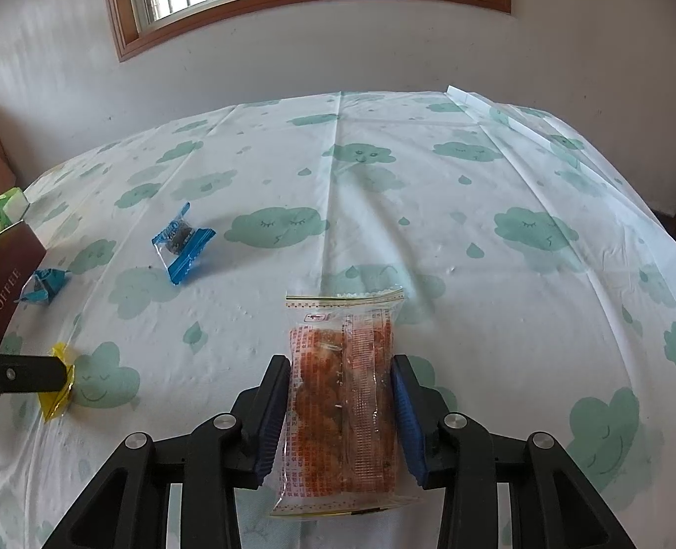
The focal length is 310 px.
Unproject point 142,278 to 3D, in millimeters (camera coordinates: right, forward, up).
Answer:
(-136, 182, -2)

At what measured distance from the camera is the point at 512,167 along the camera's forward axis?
0.242m

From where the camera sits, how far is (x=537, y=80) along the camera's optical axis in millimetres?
786

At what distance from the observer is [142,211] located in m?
0.244

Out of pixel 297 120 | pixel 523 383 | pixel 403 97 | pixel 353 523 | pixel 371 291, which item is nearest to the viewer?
pixel 353 523

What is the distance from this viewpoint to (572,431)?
0.094 meters

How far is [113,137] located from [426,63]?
1455mm

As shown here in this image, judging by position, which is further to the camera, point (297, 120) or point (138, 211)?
point (297, 120)

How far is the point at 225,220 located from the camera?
214 mm

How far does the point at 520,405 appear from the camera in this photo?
0.355 feet

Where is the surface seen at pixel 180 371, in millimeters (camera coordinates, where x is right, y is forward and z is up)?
(-80, 134, -48)

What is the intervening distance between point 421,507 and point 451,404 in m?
0.046

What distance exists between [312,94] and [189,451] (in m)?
1.162

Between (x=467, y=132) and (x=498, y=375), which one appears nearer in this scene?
(x=498, y=375)

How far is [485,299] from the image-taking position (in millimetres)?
148

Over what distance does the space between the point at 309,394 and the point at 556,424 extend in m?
0.111

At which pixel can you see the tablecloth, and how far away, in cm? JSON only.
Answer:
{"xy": [435, 226], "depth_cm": 19.0}

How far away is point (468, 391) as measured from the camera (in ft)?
0.384
